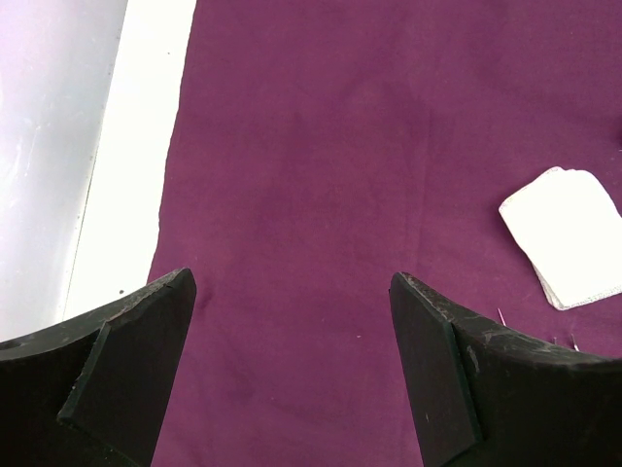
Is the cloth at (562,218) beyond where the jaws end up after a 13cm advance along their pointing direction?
No.

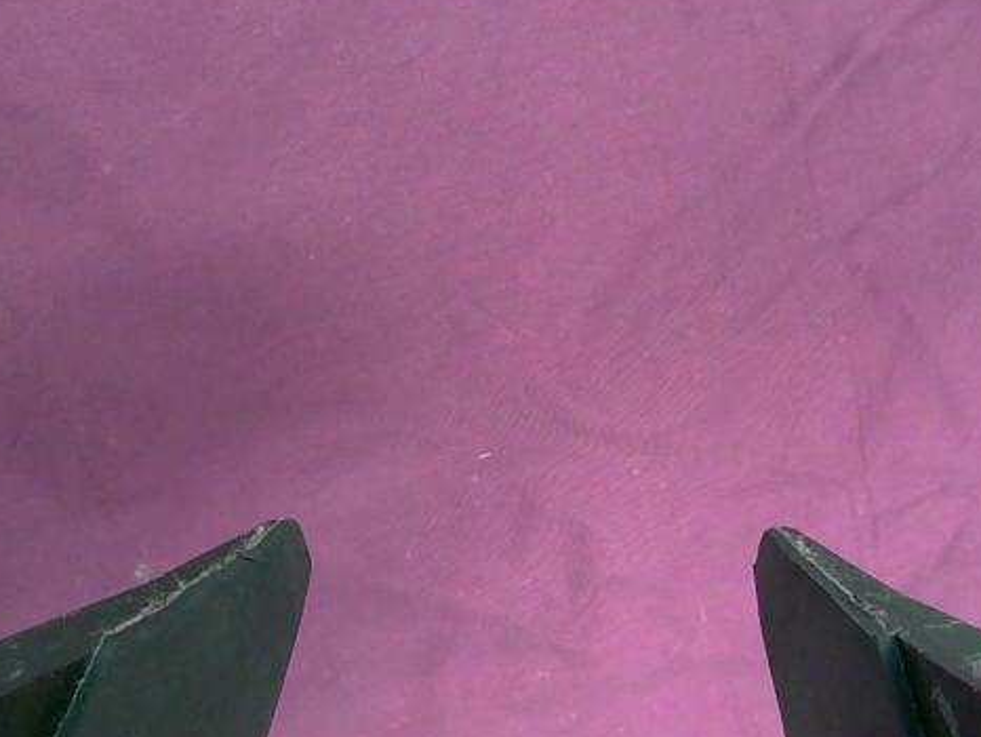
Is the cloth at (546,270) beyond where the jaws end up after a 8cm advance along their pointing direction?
Yes.

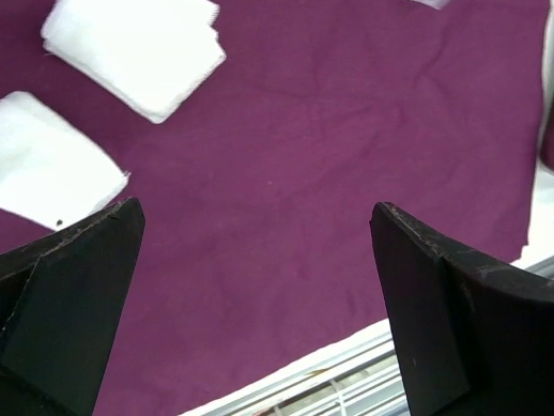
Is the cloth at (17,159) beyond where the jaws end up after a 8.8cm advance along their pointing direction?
No.

